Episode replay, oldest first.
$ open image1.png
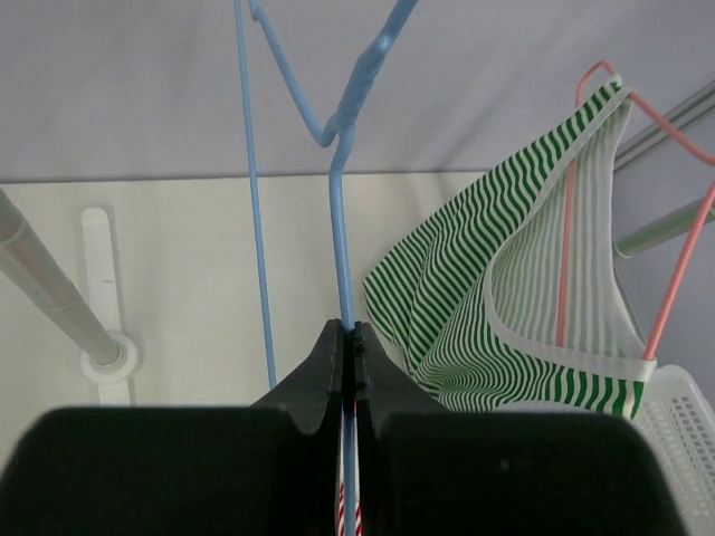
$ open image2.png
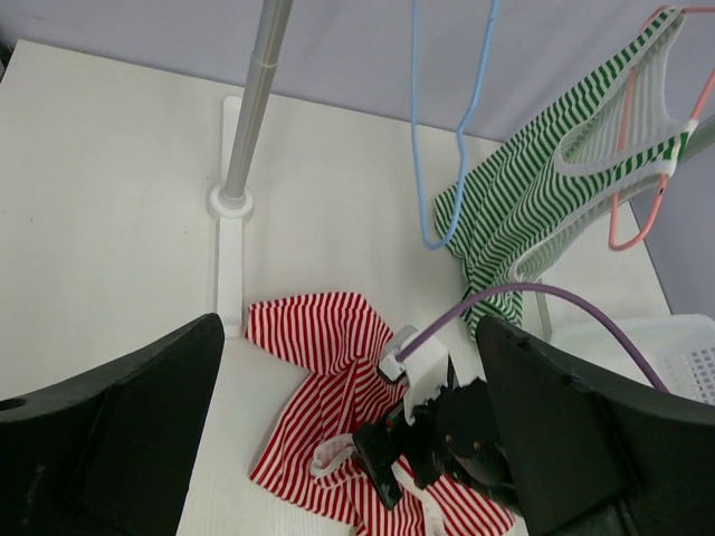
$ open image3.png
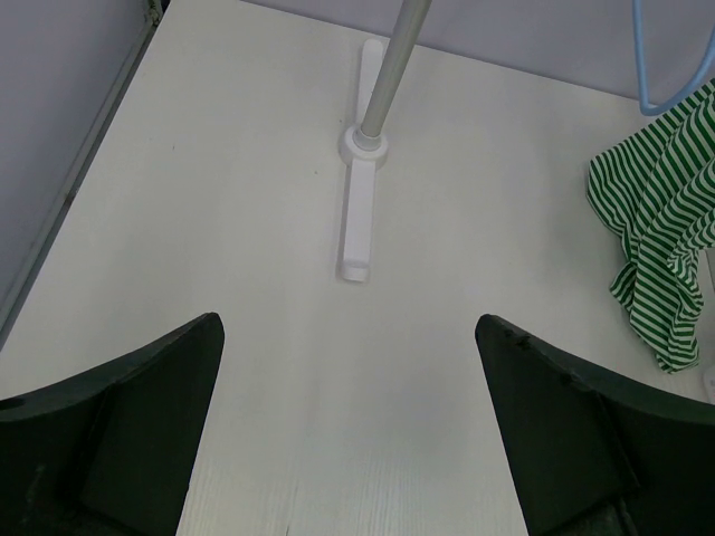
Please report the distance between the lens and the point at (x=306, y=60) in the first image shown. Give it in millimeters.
Its depth is about 439mm.

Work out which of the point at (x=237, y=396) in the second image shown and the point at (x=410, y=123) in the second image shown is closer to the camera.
It's the point at (x=237, y=396) in the second image shown.

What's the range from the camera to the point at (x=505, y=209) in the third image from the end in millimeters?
Estimated at 430mm.

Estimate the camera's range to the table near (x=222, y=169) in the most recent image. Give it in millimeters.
Approximately 509mm.

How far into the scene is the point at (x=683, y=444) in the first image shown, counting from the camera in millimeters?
Approximately 629mm.

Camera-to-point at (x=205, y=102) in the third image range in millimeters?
Close to 545mm.

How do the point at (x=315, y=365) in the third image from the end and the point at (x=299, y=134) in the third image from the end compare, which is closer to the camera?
The closer one is the point at (x=315, y=365) in the third image from the end.

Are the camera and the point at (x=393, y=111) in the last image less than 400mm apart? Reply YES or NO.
NO

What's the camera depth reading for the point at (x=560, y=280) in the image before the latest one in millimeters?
It's 745mm away.

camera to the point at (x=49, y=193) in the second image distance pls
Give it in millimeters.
Looks like 523mm.

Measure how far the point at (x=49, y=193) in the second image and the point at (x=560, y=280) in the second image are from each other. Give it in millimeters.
Estimated: 763mm.

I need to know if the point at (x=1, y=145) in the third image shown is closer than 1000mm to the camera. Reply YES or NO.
YES

